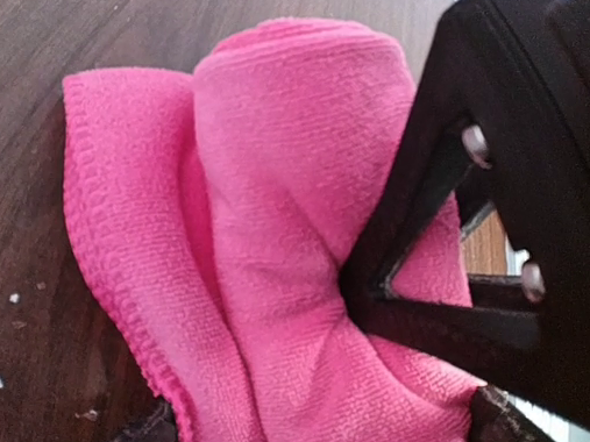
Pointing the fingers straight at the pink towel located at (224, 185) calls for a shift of 2 cm left and 6 cm up.
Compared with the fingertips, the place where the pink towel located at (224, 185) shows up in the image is higher.
